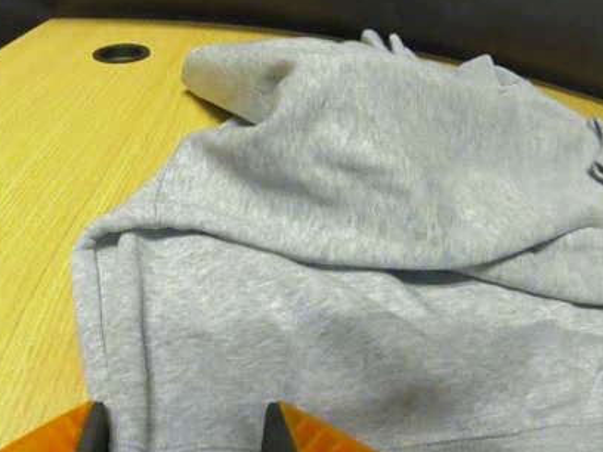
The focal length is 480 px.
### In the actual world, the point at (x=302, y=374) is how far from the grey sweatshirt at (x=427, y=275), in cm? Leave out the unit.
8

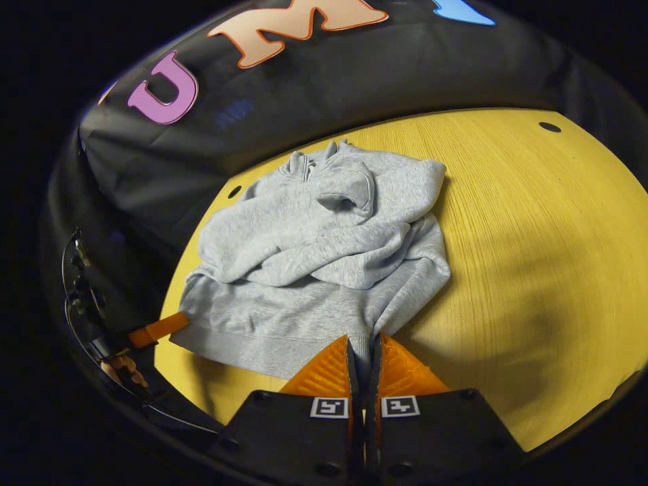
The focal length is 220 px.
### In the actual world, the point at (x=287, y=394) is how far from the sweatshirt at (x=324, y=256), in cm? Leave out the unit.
16

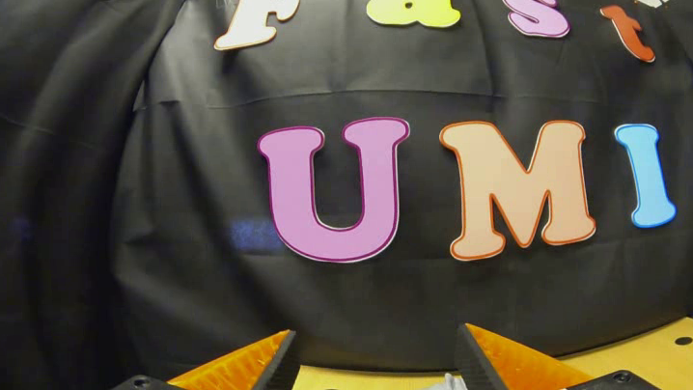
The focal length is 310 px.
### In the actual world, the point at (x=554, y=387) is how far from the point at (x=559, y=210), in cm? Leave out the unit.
60

